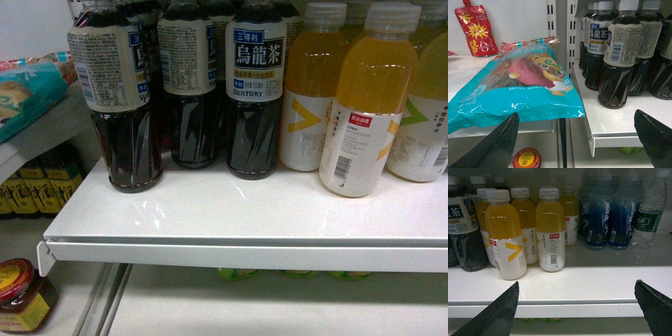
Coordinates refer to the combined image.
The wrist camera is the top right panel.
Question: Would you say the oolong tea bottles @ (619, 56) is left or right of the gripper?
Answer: right

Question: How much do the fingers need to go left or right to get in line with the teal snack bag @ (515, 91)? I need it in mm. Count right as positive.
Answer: -83

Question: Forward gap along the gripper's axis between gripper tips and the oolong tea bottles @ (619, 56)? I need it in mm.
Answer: 176

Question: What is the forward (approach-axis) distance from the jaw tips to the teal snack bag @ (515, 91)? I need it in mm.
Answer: 113

